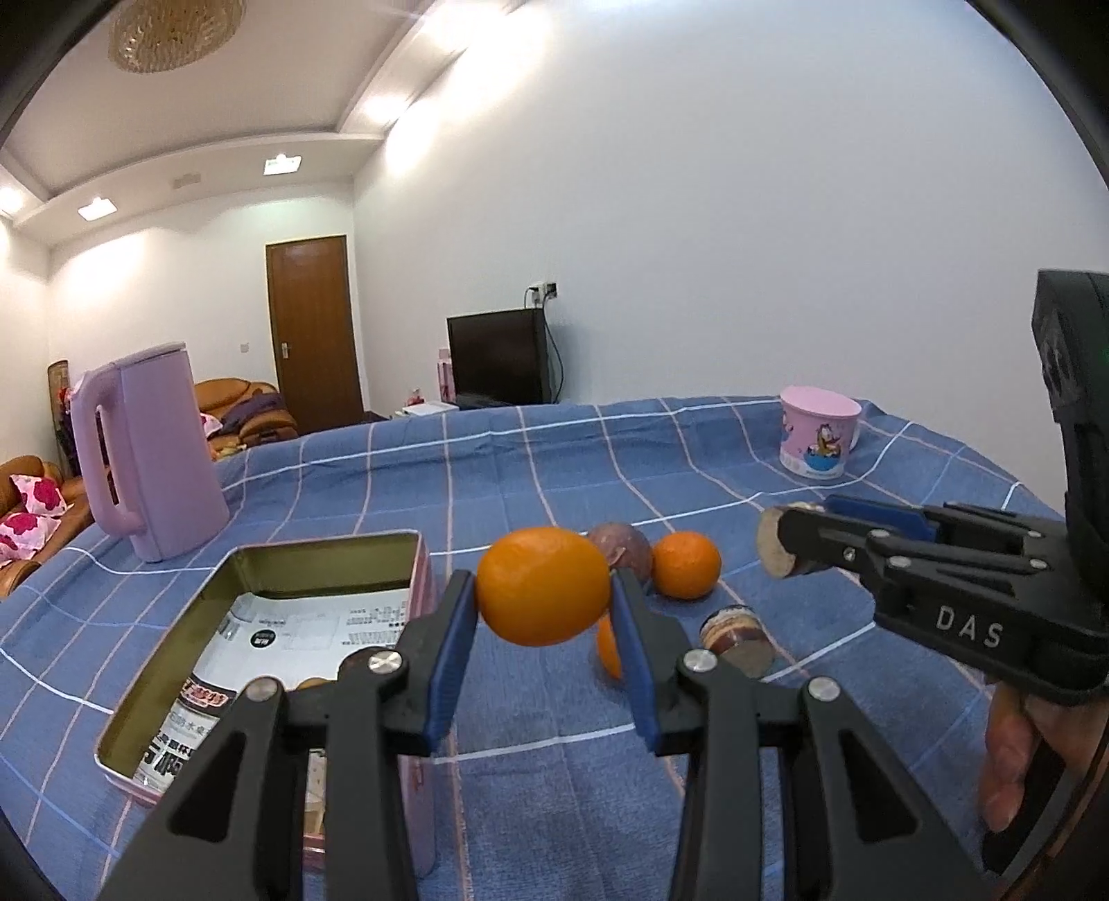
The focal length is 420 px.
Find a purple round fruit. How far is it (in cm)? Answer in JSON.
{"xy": [622, 543], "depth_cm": 23.6}
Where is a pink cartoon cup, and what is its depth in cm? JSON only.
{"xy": [818, 421], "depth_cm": 37.9}
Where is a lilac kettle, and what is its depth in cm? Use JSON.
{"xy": [190, 495], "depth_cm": 33.2}
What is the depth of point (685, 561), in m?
0.240
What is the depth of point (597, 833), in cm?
11.5
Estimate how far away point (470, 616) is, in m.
0.104
